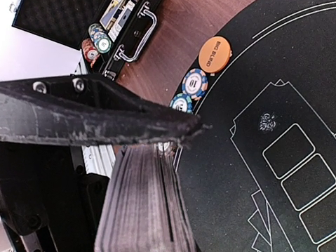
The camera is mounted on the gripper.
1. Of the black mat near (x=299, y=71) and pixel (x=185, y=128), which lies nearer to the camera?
Pixel (x=185, y=128).
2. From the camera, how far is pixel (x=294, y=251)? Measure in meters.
0.176 meters.
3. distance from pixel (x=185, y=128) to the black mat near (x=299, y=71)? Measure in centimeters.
18.7 centimeters.
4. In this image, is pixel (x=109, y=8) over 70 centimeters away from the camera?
No.
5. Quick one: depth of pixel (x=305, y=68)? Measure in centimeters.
19.8 centimeters.
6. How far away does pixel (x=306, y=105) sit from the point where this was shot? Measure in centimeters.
19.4 centimeters.
